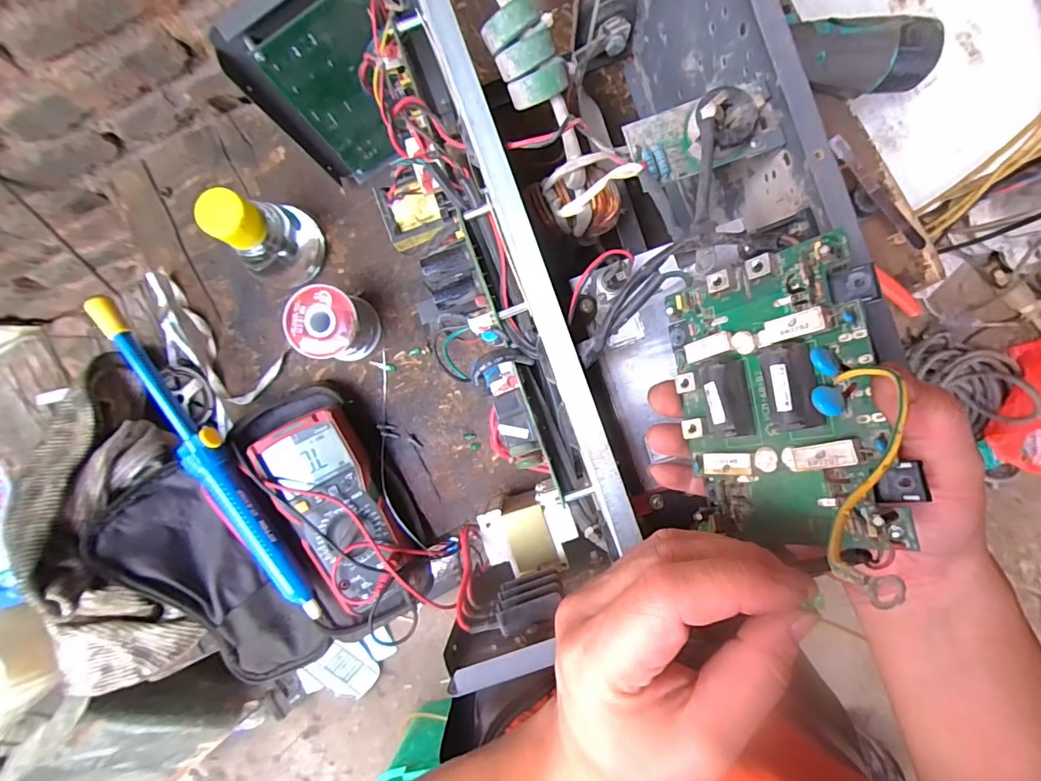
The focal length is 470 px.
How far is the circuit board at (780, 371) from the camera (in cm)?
20.5
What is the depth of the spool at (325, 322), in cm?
43.9
